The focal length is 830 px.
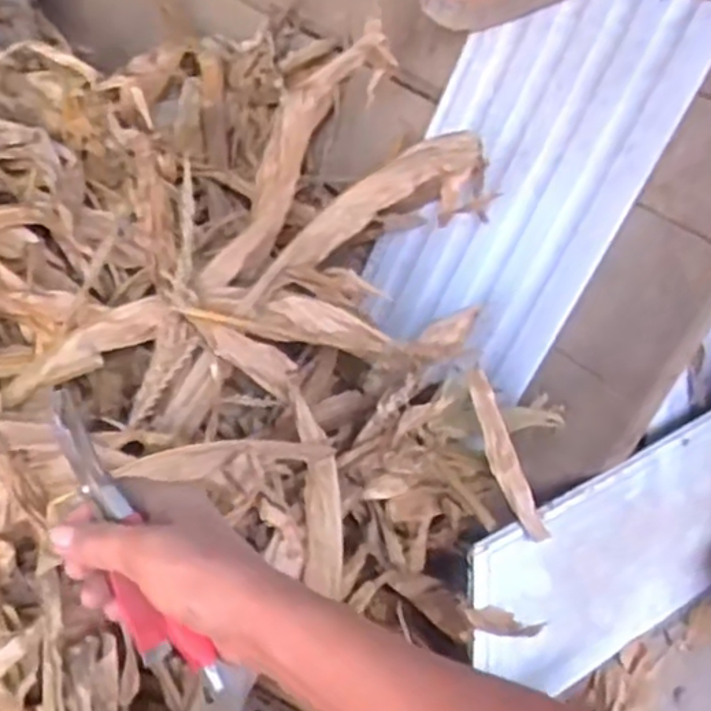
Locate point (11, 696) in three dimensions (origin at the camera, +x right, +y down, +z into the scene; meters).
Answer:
(-0.293, 0.291, 0.699)

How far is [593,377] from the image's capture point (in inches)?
36.73

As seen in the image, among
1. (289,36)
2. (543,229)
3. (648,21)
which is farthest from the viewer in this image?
(289,36)

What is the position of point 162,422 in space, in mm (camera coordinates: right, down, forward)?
(-195, 68, 833)

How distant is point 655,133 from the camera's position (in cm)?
87.0

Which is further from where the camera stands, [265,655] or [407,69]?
[407,69]

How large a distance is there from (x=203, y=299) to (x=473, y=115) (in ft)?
1.41

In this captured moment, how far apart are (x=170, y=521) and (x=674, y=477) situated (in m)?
0.74

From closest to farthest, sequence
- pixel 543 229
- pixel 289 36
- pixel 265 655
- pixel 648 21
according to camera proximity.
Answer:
pixel 265 655
pixel 648 21
pixel 543 229
pixel 289 36

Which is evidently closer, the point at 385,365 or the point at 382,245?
the point at 385,365

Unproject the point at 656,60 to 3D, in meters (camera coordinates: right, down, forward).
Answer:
(0.310, -0.303, 0.863)

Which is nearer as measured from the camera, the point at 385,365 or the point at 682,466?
the point at 385,365

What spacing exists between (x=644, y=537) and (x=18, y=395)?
753mm

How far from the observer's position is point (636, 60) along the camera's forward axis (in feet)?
2.89

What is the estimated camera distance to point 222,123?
3.979ft

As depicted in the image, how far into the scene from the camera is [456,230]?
106.0 cm

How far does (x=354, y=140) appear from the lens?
119.7 centimetres

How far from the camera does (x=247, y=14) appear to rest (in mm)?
1350

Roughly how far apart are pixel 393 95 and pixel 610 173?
36.4 cm

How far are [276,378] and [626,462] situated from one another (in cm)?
42.6

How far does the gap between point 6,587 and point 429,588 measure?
444mm

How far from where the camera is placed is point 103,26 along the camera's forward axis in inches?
68.89

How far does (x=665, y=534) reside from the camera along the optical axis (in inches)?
41.18
